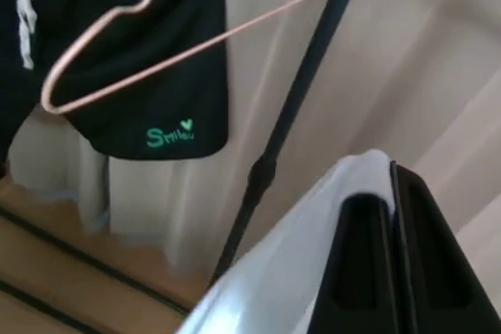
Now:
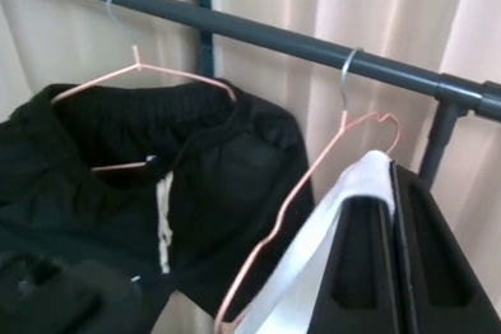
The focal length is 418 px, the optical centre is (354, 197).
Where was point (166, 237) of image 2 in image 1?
[27, 20]
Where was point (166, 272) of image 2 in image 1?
[29, 67]
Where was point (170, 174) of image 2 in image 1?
out of view
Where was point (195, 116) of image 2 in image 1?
out of view
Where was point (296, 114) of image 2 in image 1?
out of view
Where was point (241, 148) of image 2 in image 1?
out of view
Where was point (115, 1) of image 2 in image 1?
out of view
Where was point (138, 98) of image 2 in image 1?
out of view
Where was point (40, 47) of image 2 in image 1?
out of view
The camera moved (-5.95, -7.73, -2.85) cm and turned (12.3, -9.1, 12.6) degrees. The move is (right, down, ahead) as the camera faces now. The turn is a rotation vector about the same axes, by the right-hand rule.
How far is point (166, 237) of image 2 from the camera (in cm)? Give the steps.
In image 1: (27, 20)
Lens distortion: too large to triangulate
Estimated depth ≈ 62.3 cm
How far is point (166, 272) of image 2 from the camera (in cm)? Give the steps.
In image 1: (29, 67)
Lens distortion: small
Corrected for the turn = (29, 67) rotated by (-12.3, 9.1, -12.6) degrees = (122, 225)
Shift in y = 225 − 272 = -47 px
Pixels from centre = 225 − 197 = 28 px
Depth = (focal length × move down − pixels from centre × move ahead) / shift = (418 × (-7.73) − 28 × (-2.85)) / (-47) = (-3231.14 − (-79.8)) / (-47) = -3151.34 / (-47) = 67.0 cm
